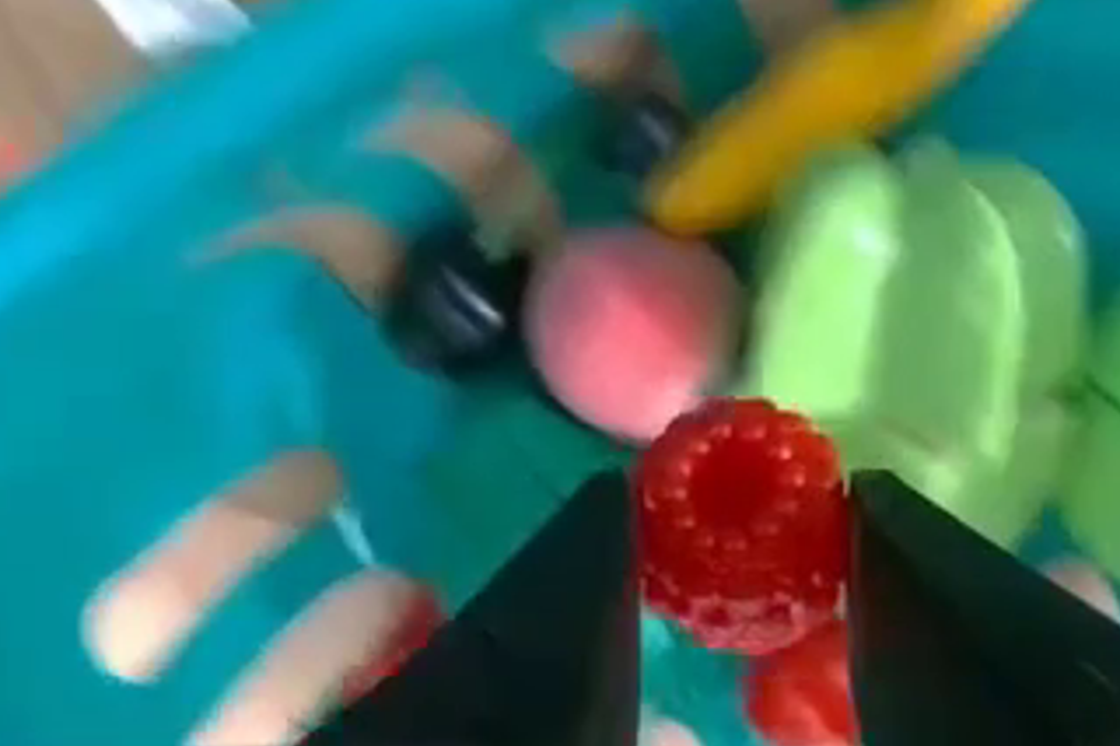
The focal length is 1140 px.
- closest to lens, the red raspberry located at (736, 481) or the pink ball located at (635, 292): The red raspberry.
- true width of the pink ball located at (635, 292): 0.03 m.
